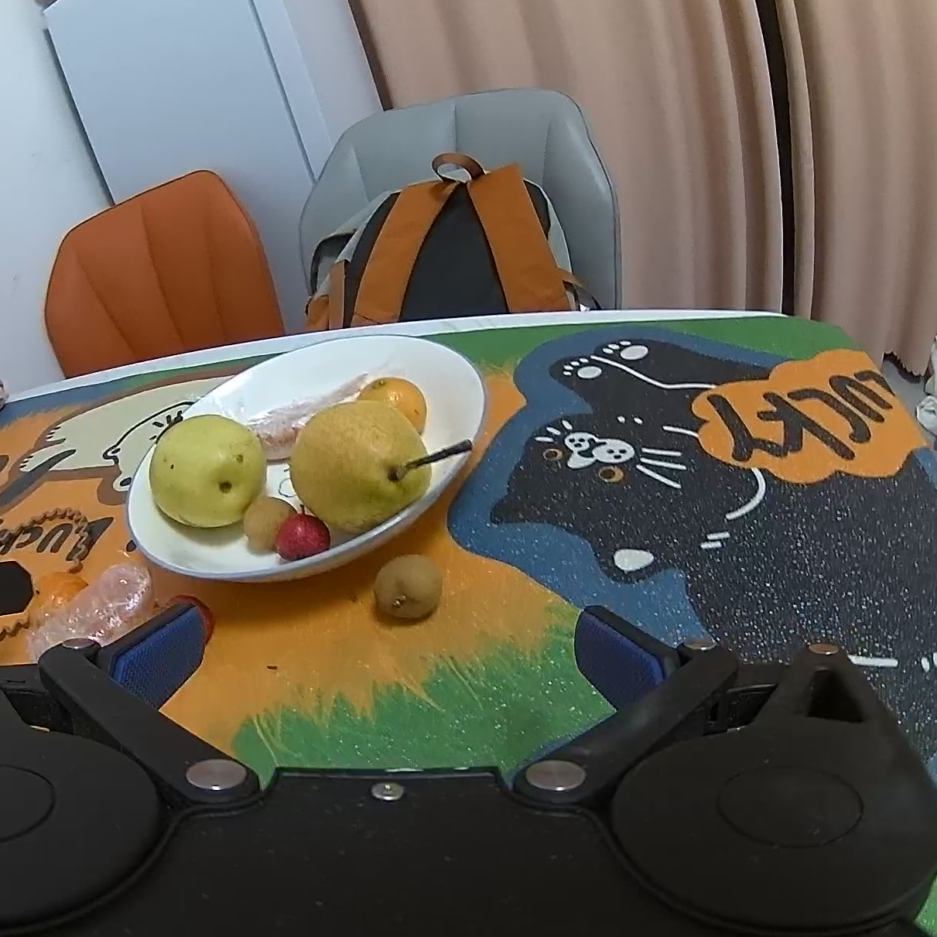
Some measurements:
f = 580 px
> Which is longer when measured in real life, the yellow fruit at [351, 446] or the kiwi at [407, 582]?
The yellow fruit
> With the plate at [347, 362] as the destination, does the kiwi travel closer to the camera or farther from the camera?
Farther
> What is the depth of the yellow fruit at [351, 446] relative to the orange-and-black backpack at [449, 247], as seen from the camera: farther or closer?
Closer
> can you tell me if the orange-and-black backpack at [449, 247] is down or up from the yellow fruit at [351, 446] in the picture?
Up
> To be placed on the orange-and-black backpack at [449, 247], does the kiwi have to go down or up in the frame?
Up
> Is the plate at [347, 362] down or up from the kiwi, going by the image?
Up
